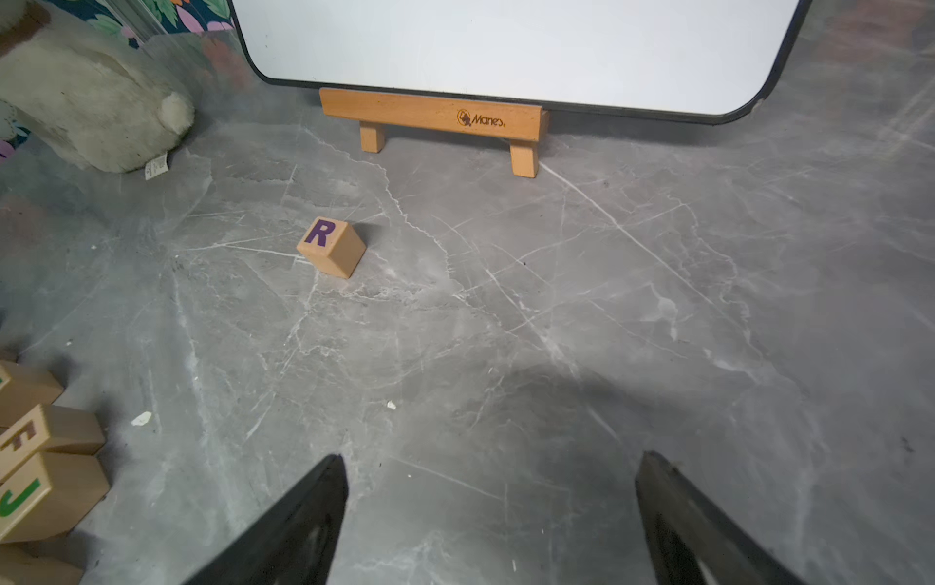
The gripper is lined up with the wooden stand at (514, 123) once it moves 1 inch right and 3 inches up.
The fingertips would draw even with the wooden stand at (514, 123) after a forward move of 7 inches.
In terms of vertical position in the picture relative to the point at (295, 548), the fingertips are further up.
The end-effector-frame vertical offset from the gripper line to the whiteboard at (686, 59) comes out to 4 inches up.
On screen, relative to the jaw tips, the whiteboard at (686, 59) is higher.
